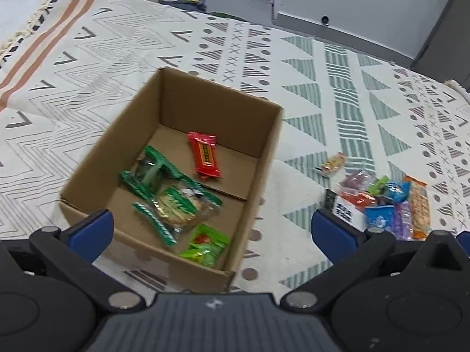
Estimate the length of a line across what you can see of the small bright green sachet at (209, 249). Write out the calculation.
Actual size ≈ 3.3 cm
Edges: (191, 238), (220, 256)
Size in the image = √((220 − 191)² + (256 − 238)²) = 34 px
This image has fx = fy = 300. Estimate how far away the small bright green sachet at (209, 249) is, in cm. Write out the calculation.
Distance = focal length × actual size ÷ size in the image = 300 × 3.3 ÷ 34 = 29.1 cm
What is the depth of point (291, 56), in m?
0.579
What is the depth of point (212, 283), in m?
0.215
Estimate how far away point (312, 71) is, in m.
0.560
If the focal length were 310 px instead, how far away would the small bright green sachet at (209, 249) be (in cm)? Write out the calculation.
Distance = focal length × actual size ÷ size in the image = 310 × 3.3 ÷ 34 = 30.1 cm
